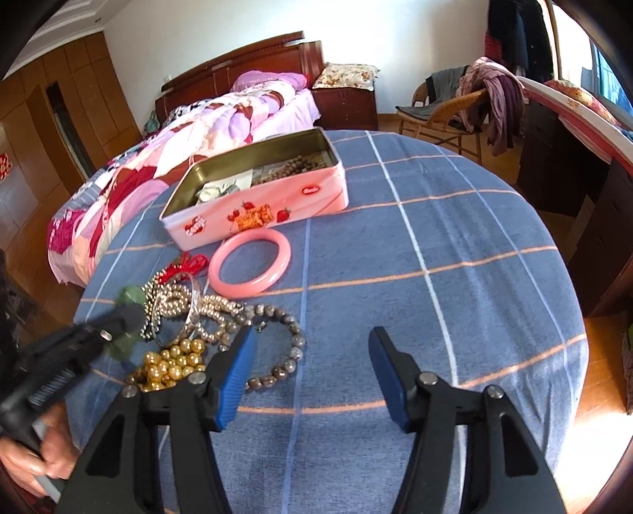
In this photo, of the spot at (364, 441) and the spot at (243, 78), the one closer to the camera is the spot at (364, 441).
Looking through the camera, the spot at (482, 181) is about 21.1 cm away.
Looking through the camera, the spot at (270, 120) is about 112.5 cm away.
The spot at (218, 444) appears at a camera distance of 11.2 cm.
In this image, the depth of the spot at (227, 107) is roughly 88.2 cm.
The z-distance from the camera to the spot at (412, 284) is 16.2 cm.
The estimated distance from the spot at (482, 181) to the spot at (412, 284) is 17.4 cm.
